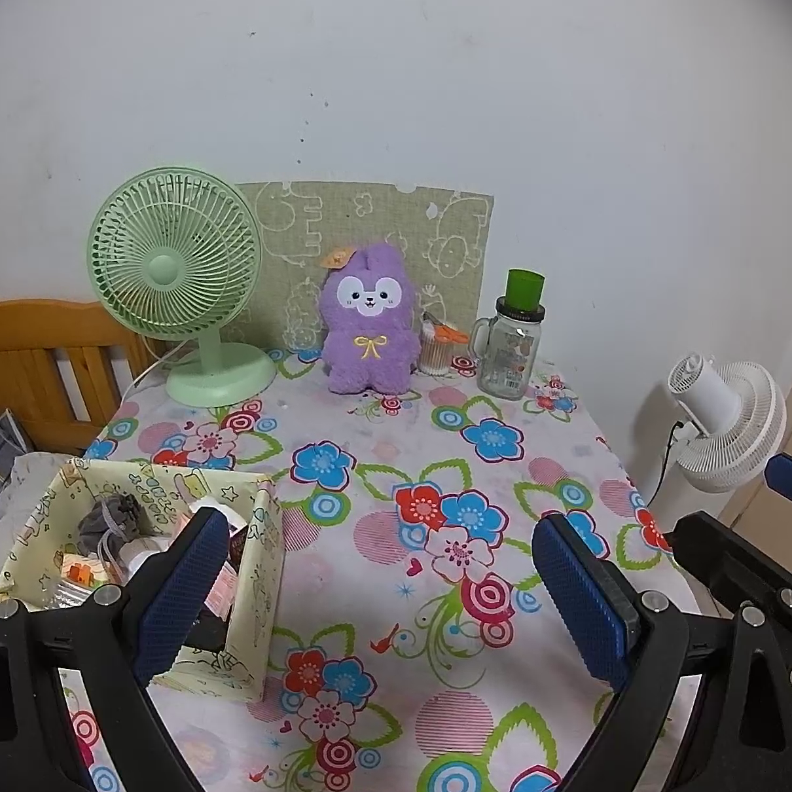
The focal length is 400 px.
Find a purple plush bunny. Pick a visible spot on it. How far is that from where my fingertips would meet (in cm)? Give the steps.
Where the fingertips would meet: at (377, 505), depth ~ 13.1 cm
Purple plush bunny: at (372, 346), depth ~ 54.3 cm
Ahead = object depth - fingertip depth = 54.3 - 13.1 = 41.2 cm
Right of the fingertips ~ -0.8 cm
Down from the fingertips ~ -10.7 cm
Total distance = sqrt(ahead**2 + right**2 + down**2) = sqrt(41.2**2 + (-0.8)**2 + (-10.7)**2) = 42.6 cm
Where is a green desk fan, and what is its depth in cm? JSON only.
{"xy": [175, 243], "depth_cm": 36.2}
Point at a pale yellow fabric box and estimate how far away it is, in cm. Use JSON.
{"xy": [234, 674], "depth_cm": 17.6}
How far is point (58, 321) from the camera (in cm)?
59.1
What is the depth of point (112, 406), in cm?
70.4
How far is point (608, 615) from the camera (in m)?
0.066
